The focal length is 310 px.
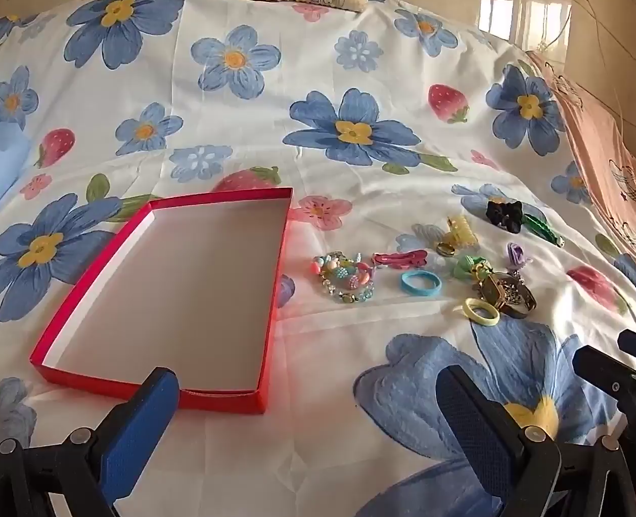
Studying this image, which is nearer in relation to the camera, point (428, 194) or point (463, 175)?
point (428, 194)

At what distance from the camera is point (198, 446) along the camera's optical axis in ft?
0.48

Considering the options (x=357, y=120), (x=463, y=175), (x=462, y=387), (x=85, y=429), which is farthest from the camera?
(x=357, y=120)

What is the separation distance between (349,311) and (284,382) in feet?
0.28

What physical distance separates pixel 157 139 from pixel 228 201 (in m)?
0.28

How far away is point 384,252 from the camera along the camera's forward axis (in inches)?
13.19

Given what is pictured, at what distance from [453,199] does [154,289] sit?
413 mm

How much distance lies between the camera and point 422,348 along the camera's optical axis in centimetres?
21.6

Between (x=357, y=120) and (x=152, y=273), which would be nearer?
(x=152, y=273)

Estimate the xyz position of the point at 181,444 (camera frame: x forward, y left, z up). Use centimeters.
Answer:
(14.7, 8.1, -10.9)

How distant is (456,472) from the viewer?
14.0cm

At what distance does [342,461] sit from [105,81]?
73.3cm

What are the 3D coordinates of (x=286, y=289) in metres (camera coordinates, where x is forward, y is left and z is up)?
(0.279, 0.028, -0.027)

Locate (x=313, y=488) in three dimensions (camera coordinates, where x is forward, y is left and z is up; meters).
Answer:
(0.133, 0.001, -0.121)

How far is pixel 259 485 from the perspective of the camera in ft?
0.43

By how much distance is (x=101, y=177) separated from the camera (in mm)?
450

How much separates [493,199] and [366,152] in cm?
25.0

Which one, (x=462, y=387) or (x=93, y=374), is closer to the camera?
(x=462, y=387)

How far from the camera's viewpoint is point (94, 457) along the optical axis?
0.05m

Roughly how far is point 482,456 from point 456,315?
0.20 m

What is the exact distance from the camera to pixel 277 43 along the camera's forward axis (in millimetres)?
538

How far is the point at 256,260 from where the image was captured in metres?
0.31

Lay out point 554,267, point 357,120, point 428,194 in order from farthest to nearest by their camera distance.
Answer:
point 357,120
point 428,194
point 554,267
